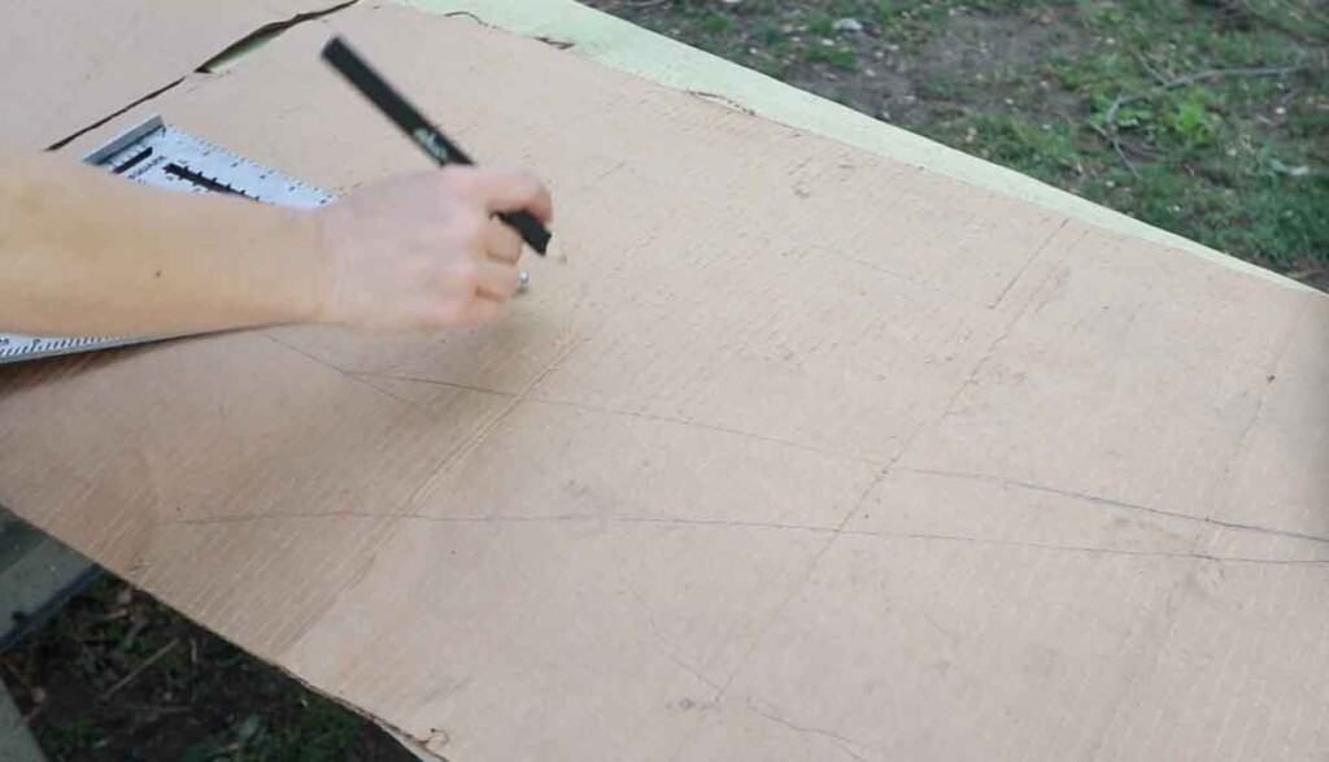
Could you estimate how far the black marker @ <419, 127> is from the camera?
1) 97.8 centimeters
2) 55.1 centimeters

1

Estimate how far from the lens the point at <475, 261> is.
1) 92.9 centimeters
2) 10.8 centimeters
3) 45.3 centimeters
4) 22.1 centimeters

1

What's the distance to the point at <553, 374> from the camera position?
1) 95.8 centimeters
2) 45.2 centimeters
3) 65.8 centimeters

1

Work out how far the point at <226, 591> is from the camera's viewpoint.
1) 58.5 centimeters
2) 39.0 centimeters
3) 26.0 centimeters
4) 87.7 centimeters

4

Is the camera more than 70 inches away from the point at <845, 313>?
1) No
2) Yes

1

